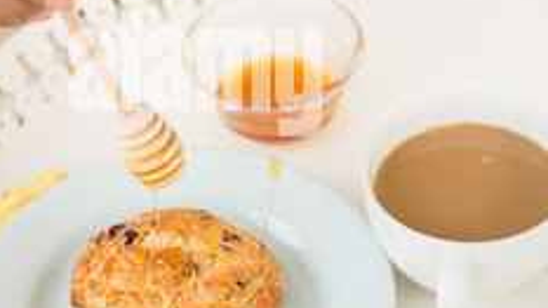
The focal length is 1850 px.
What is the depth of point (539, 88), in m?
0.965
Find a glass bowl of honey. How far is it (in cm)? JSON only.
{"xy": [274, 59], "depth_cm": 99.0}
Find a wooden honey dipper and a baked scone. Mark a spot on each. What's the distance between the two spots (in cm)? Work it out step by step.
Wooden honey dipper: at (130, 118), depth ~ 85.0 cm
Baked scone: at (177, 295), depth ~ 82.5 cm
Offset across the image ~ 8.1 cm
Depth offset = 85.0 - 82.5 = 2.5 cm
Straight-line distance = sqrt(offset across the image**2 + depth offset**2) = sqrt(8.1**2 + 2.5**2) = 8.5 cm
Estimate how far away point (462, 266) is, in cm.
80.0
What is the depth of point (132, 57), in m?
1.041
